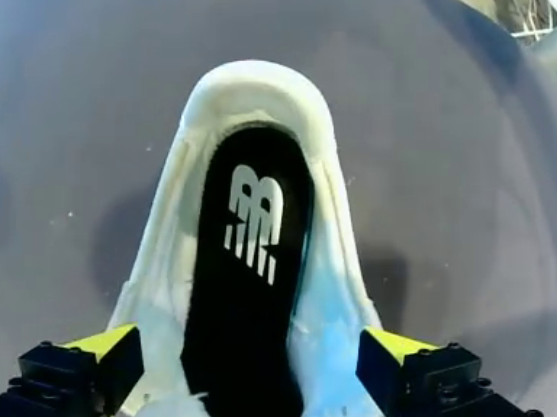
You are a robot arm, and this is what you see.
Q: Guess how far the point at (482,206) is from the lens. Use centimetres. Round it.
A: 22
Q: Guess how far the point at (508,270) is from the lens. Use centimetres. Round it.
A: 23
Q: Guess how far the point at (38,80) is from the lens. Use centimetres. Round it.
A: 18
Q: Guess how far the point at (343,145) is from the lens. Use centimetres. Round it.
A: 21
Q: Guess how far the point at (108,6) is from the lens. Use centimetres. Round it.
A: 19
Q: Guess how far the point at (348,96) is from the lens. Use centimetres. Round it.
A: 21
